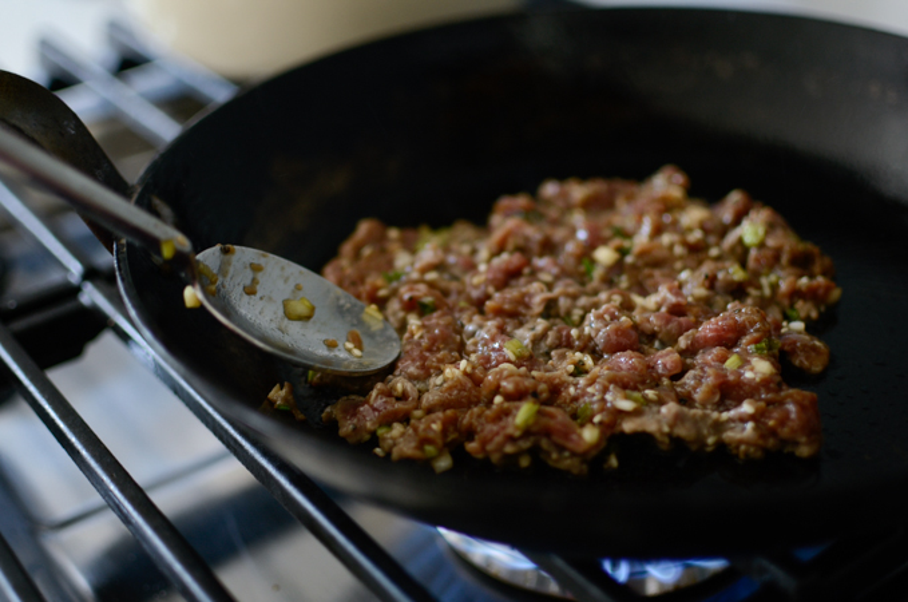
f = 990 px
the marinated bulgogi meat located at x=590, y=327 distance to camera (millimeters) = 308
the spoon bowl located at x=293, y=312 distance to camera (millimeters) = 296
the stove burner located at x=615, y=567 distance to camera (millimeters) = 271
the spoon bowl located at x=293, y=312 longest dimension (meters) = 0.064
